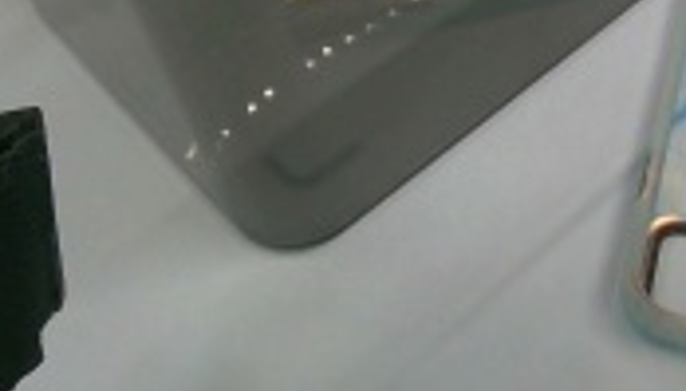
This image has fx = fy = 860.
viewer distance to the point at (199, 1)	0.159 m.
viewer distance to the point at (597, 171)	0.230 m.
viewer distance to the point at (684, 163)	0.227 m.
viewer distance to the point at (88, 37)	0.235 m.
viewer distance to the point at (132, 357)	0.221 m.
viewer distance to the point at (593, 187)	0.227 m.
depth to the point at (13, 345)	0.081 m.
